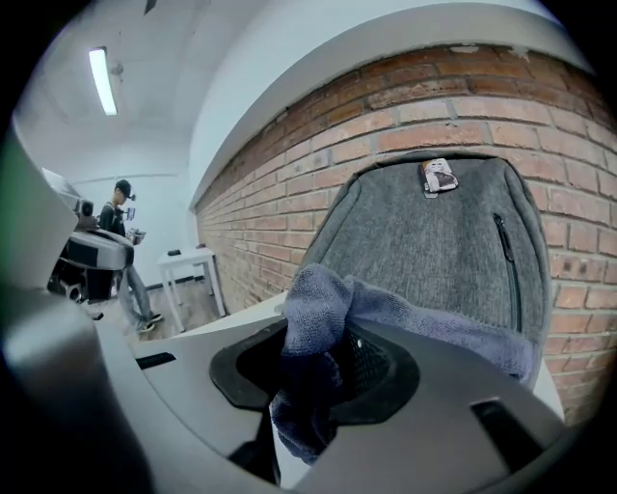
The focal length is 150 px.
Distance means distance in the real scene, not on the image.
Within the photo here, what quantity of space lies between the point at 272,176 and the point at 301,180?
0.564 feet

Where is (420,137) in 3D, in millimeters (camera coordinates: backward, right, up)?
(-212, 210, 215)

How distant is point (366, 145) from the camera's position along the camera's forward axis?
0.942 ft

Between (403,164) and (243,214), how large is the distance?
771 millimetres

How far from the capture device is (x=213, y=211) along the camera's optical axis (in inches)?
48.77

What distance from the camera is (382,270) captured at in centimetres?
12.0

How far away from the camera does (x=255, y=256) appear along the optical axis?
0.702 metres

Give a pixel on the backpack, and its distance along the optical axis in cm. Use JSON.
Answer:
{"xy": [433, 251], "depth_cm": 10.3}

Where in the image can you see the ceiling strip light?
(101, 83)

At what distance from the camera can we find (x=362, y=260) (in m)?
0.135

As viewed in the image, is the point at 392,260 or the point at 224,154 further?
the point at 224,154

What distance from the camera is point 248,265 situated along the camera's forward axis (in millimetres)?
790

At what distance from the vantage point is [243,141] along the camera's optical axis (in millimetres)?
563

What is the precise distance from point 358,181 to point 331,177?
0.151 m

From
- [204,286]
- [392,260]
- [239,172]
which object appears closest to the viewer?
[392,260]

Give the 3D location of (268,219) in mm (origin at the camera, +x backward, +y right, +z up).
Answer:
(-580, -192, 108)

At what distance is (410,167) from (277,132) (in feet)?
1.721

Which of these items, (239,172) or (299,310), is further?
(239,172)

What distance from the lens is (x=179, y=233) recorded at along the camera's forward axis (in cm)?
221.8
